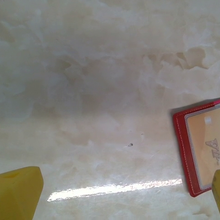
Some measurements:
Left or right: which way must the jaws travel to line up with the orange card at <212, 149>?
A. right B. left
Answer: A
Along the gripper's pointing direction, would the orange card at <212, 149> lie beyond a 4 centimetres advance?
A. No B. Yes
Answer: B
